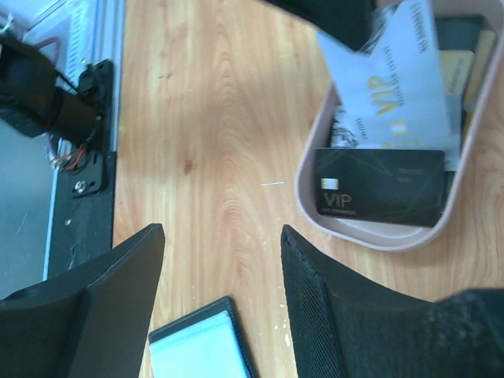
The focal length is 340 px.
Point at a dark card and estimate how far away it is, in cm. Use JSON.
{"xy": [378, 185], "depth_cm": 24.3}
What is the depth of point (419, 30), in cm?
16.6
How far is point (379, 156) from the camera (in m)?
0.245
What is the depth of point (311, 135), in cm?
25.4
